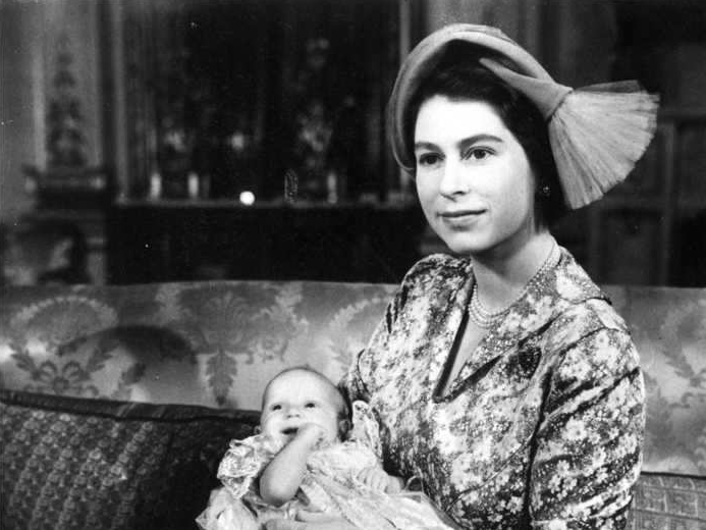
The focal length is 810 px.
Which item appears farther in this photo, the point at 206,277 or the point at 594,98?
the point at 206,277

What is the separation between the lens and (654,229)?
361 cm

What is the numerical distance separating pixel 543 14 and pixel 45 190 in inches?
116

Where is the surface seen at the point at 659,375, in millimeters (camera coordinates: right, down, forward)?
(683, 246, 1792)

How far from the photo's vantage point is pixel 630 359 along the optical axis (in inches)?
45.2

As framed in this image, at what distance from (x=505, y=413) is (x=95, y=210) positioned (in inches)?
145

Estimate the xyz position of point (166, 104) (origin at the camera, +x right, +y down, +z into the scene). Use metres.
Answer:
(-1.05, -0.90, 4.53)

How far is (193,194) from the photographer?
4375 mm

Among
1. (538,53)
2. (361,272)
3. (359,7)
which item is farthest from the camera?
(359,7)

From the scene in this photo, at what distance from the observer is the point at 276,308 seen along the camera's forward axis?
6.84 ft

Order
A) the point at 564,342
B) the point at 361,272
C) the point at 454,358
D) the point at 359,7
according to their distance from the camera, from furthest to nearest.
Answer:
the point at 359,7, the point at 361,272, the point at 454,358, the point at 564,342

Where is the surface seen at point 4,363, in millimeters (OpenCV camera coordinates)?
(-916, 259, 2118)

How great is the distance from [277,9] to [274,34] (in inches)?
5.6

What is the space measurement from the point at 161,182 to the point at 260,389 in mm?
2721

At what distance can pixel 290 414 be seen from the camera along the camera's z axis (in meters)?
1.49

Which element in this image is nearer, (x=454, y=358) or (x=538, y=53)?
(x=454, y=358)

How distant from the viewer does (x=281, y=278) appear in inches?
147

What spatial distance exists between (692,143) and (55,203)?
10.9 ft

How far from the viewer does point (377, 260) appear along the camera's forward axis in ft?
12.7

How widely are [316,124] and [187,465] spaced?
102 inches

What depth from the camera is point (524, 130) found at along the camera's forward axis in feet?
4.09

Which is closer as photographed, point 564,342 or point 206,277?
point 564,342

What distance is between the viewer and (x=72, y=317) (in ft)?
7.02
